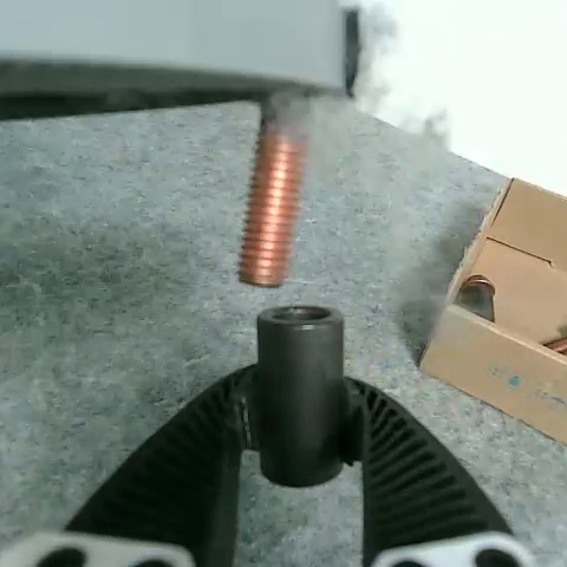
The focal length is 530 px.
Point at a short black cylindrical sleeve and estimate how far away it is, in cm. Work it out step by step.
Position in the image: (299, 383)
Endpoints: (299, 305), (299, 487)
Apparent size = 487 - 305 = 182 px
Real size: about 4.0 cm
Depth = focal length * real size / apparent size = 530 * 4.0 / 182 = 11.6 cm
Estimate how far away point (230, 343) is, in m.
0.285
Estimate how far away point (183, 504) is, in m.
0.084
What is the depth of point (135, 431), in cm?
24.0
